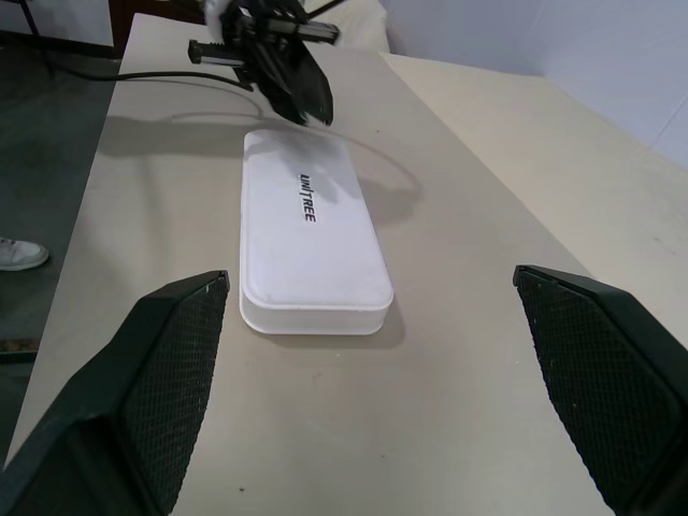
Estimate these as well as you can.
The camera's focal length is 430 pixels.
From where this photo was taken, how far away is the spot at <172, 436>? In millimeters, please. Roughly 69mm from the viewpoint.
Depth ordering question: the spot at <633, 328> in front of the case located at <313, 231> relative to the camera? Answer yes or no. Yes.
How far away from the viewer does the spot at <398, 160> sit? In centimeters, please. I'd say 44.5cm.
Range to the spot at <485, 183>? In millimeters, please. Approximately 451mm.
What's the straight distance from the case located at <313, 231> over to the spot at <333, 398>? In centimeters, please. My estimate is 11.1cm.
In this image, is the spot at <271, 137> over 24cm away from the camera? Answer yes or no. Yes.
